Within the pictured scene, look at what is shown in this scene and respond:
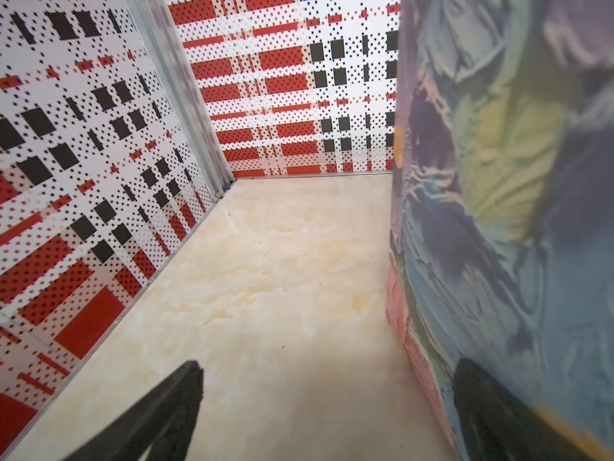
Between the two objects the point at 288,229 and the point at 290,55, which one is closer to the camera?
the point at 288,229

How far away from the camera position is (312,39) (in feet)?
1.20

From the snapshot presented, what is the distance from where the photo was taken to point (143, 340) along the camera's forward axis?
10.27 inches

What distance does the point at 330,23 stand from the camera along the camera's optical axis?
1.150ft

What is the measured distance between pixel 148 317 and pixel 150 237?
0.15 meters

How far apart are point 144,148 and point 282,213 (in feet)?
0.70

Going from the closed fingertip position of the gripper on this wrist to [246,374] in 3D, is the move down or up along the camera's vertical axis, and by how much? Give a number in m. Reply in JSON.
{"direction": "down", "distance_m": 0.059}

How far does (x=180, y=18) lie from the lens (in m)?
0.39

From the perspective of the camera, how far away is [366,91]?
0.39m

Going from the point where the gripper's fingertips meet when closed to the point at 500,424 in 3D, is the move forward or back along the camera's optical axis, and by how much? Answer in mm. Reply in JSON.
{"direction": "back", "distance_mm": 29}

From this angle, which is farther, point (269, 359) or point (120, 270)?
point (120, 270)

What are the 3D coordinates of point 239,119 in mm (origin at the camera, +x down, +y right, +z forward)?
(-181, -115, 460)

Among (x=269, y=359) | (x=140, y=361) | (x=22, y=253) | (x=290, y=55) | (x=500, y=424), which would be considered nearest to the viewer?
(x=500, y=424)

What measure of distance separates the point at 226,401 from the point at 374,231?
8.57 inches

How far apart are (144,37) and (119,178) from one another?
192 mm

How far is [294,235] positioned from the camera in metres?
0.34

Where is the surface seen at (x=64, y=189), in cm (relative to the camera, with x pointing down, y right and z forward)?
(-4.1, -25.8, 30.0)

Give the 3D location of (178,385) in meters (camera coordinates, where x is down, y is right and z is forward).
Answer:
(0.047, -0.041, 0.088)

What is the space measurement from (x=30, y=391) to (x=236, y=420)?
0.767 ft

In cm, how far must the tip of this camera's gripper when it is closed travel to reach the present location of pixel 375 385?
11.7

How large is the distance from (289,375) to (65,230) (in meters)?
0.28

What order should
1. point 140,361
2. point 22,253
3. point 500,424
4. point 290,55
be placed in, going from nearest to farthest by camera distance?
point 500,424 < point 140,361 < point 22,253 < point 290,55

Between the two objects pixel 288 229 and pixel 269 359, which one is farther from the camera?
pixel 288 229

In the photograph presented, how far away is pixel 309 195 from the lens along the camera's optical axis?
40.2 centimetres

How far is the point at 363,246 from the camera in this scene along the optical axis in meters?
0.29

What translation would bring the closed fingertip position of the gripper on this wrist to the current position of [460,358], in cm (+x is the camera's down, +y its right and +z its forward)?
(-0.3, 5.3, 0.3)

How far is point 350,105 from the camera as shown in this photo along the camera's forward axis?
411 mm
